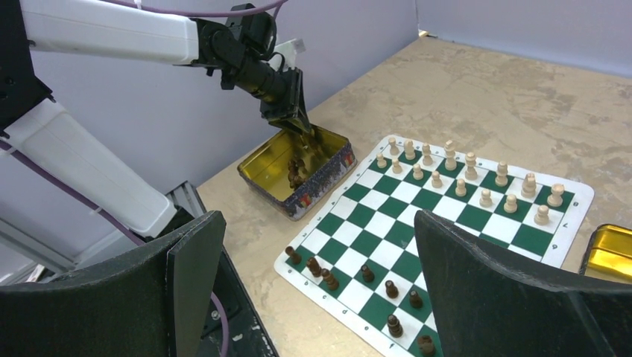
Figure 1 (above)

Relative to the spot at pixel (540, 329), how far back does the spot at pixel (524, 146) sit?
445 mm
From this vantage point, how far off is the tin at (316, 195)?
563 mm
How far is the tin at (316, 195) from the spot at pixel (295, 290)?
166 mm
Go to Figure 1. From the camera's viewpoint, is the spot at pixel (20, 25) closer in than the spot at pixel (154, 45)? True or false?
True
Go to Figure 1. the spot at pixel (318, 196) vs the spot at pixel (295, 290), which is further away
The spot at pixel (318, 196)
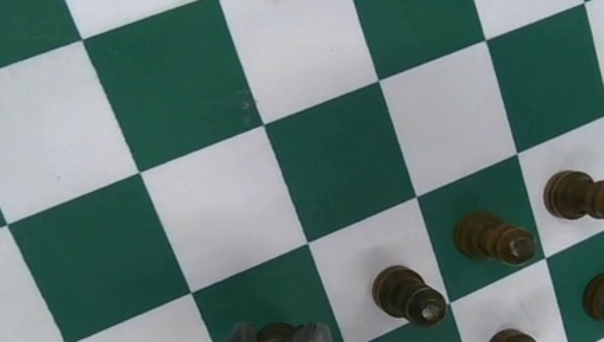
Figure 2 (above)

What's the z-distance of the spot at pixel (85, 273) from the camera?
164 mm
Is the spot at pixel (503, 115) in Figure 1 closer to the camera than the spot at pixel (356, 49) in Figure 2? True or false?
False
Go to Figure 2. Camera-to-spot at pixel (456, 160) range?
187 mm
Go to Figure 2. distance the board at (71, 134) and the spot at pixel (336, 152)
73 mm
